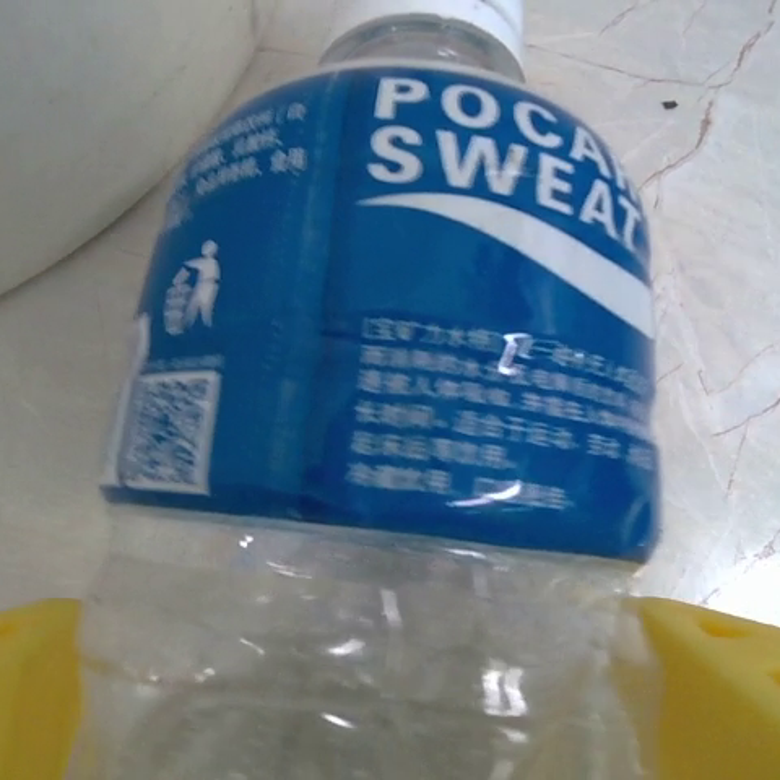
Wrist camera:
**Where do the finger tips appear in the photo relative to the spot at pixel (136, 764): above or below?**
above

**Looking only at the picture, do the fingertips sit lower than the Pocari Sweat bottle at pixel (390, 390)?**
yes

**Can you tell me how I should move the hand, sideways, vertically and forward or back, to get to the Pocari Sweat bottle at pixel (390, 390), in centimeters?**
right 0.3 centimeters, up 4.7 centimeters, back 1.6 centimeters

